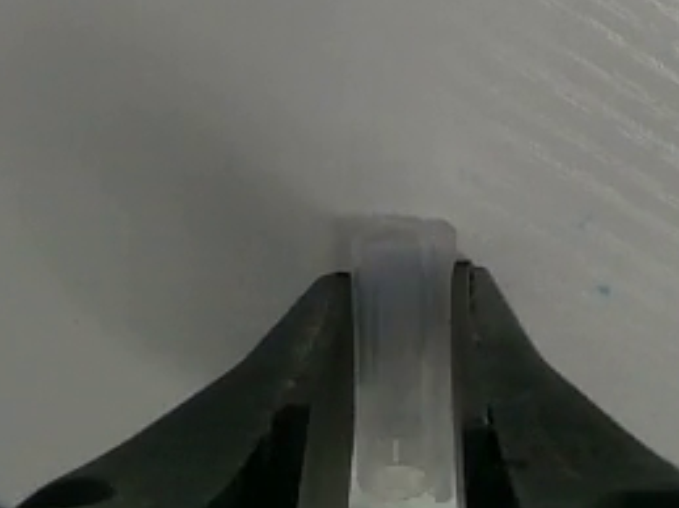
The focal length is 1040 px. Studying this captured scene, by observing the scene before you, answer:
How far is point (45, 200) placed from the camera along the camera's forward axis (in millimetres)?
151

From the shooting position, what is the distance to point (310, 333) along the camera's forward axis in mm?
117

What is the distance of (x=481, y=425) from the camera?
90mm

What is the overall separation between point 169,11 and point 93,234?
0.034 metres

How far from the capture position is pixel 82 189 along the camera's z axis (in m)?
0.150

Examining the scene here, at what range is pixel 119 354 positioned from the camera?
0.158 meters

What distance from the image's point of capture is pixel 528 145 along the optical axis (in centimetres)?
14.0

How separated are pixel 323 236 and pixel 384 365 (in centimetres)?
2.1

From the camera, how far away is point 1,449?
0.165m

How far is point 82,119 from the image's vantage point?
0.147 metres

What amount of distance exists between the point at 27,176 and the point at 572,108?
0.077 metres

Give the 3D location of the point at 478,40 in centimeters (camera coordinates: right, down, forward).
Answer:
(1.9, -2.9, 13.7)

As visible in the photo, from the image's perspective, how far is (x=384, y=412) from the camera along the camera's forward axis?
15.4 cm

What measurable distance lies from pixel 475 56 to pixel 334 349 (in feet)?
0.152

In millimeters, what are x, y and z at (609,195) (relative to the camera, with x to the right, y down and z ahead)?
(38, -8, 141)

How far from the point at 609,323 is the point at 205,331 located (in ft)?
0.191

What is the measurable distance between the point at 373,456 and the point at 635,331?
0.043m

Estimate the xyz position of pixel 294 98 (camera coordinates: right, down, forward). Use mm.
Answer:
(-6, -21, 142)
